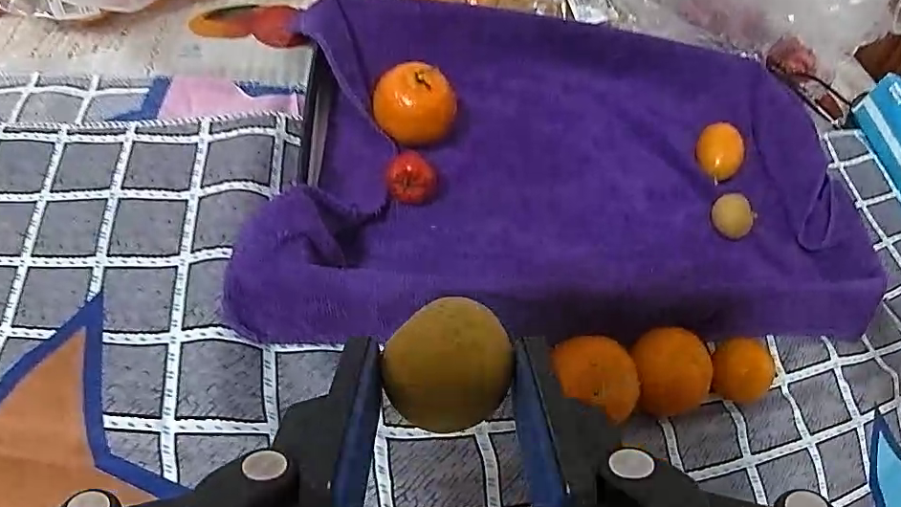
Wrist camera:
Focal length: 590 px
Would the test x < width / 2 evaluate to true for the small green-brown fruit at [731, 214]? no
To avoid crossing, the arm entering from the image's left edge should take which object, the small red fruit at [409, 178] or the small green-brown fruit at [731, 214]? the small red fruit
When painting this scene from back to front, would the greenish-brown fruit at [446, 375] be painted before the tangerine at [415, 103]? no
Which direction, right or left from the camera's perspective, does the oval orange fruit at [720, 147] travel if someone pushes it directly toward the small red fruit at [409, 178]? left
After a 180-degree roll of the camera about its lens axis, is the greenish-brown fruit at [446, 375] pictured to the left or right of the oval orange fruit at [720, 147]? right
